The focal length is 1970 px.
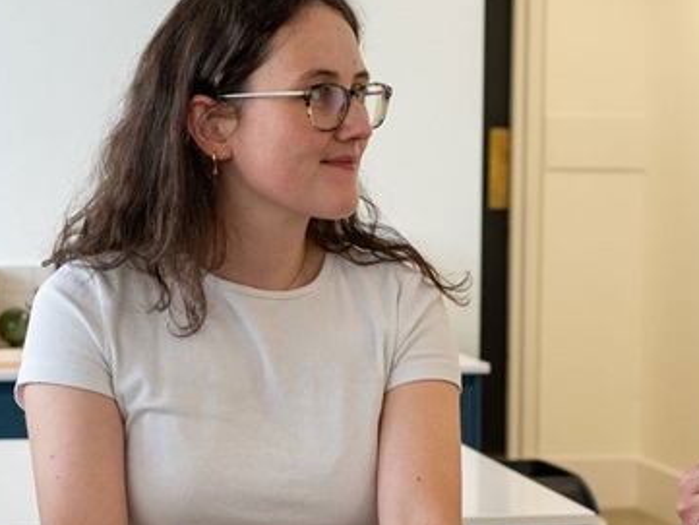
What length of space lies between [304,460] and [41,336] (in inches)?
11.7

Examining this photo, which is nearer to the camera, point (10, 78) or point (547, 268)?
point (10, 78)

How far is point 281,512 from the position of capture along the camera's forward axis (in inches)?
79.3

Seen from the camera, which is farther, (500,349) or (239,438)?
(500,349)

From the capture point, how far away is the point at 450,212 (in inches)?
218

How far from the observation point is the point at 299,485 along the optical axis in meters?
2.02

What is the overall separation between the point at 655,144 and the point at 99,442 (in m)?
5.68

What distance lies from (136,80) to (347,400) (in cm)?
43

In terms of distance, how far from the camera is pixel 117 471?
1.97m

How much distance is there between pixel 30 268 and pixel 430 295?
3277mm

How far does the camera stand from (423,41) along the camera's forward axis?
5485mm

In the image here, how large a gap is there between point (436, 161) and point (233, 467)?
3.56 m

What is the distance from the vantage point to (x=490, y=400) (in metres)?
7.63

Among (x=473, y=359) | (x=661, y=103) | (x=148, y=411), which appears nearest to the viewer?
(x=148, y=411)

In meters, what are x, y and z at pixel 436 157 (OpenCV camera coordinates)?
(0.24, -0.29, 5.51)

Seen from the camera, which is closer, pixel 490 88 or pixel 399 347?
pixel 399 347

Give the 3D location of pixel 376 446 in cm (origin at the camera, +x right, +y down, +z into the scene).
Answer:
(3, 19, 209)

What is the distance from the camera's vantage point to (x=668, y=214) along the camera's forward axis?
732 centimetres

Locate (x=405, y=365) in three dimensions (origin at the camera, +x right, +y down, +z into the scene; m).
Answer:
(0.06, 0.11, 2.11)

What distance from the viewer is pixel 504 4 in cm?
747

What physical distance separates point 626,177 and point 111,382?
566cm

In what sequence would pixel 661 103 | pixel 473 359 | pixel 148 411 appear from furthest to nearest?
pixel 661 103, pixel 473 359, pixel 148 411

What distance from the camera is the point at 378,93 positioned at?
2196 mm
